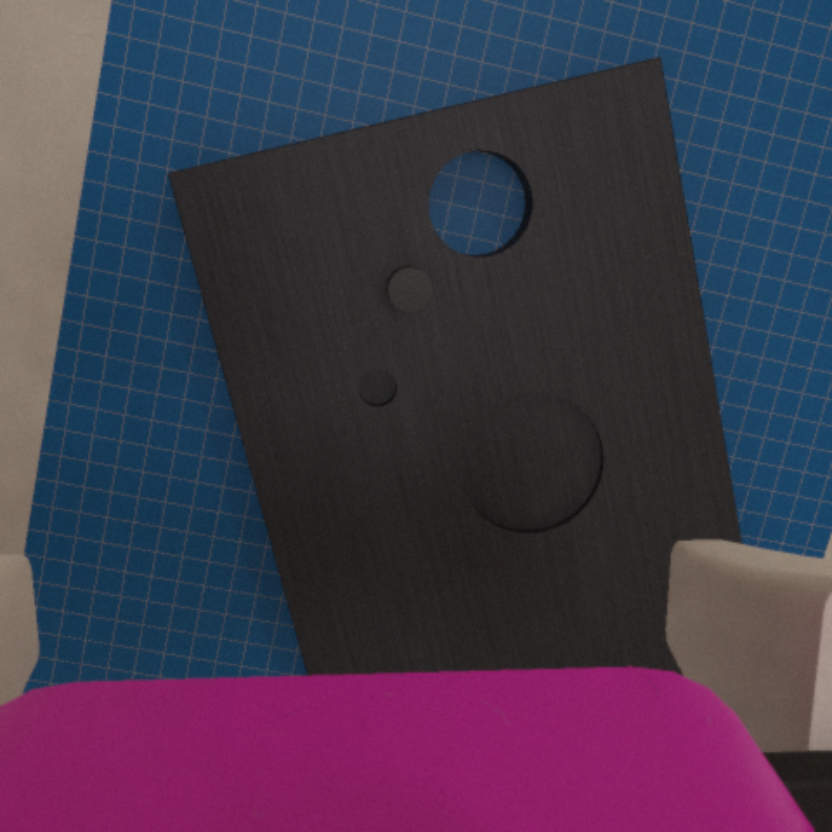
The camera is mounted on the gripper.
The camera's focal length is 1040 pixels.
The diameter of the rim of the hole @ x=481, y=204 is 3.0cm.
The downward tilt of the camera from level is 77°.
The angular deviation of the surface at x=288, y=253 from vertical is 90°.
